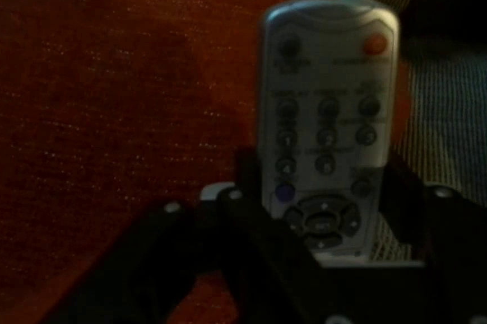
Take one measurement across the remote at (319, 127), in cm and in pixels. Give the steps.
Physical size ≈ 4.7 cm
Opposite edges: (257, 125), (390, 130)
Size in the image = √((390 - 257)² + (130 - 125)²) = 133 px
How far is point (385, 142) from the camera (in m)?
0.15
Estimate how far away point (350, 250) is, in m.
0.16
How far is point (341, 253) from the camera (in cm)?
16.0
